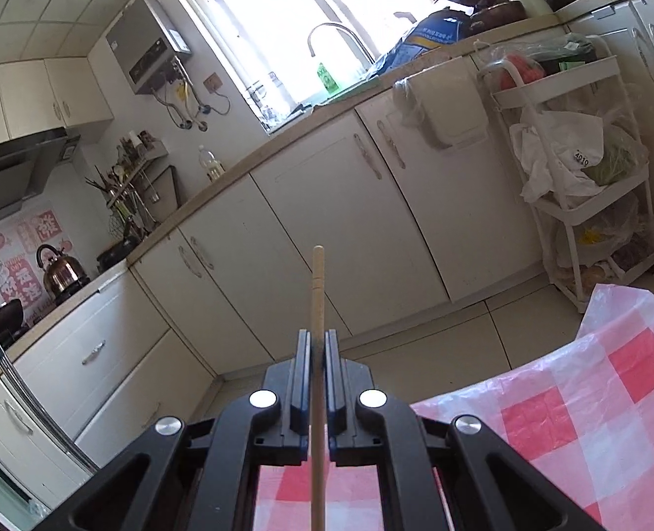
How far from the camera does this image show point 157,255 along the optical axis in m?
1.094

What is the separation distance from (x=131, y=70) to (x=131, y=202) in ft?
2.488

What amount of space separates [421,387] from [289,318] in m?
0.531

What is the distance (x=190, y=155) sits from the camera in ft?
4.663

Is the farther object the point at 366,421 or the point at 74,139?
the point at 74,139

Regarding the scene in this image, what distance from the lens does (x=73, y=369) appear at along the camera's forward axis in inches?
29.22

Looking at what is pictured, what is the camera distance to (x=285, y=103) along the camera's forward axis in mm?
1340

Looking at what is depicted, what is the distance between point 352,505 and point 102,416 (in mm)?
1054

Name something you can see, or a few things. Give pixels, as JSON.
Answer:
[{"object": "chopstick", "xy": [317, 291]}]

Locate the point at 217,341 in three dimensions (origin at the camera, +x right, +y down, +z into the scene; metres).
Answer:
(-0.477, 0.332, 1.242)

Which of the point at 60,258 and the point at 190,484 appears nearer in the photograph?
the point at 190,484

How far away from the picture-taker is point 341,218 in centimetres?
89.0

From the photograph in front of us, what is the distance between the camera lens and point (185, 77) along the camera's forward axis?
1181 mm

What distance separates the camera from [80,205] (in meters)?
1.410

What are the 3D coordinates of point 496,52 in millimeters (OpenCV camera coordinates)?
(374, -464, 462)

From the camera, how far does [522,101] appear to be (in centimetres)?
45.8

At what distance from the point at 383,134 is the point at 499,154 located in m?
0.321

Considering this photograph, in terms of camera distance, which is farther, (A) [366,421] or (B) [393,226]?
(B) [393,226]
